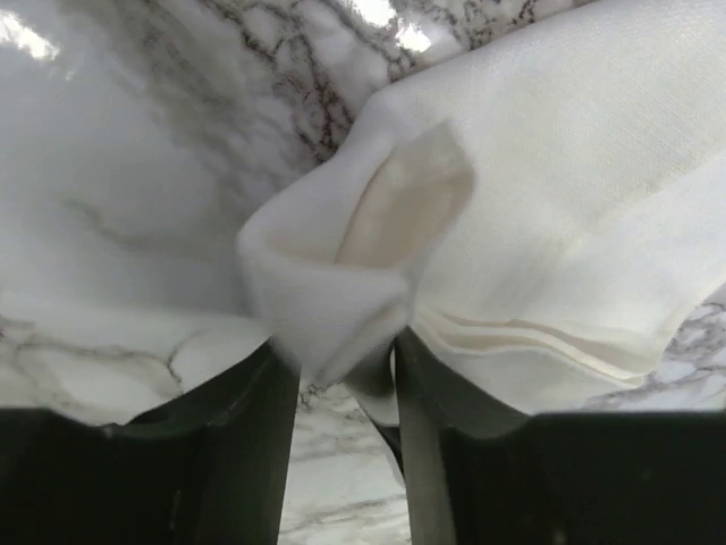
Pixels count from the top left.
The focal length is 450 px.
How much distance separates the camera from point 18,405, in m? 0.139 metres
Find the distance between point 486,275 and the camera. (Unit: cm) 16.7 centimetres
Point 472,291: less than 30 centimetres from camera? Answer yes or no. yes
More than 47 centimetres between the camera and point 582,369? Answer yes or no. no
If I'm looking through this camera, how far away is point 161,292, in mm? 129 millimetres
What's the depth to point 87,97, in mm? 91 millimetres
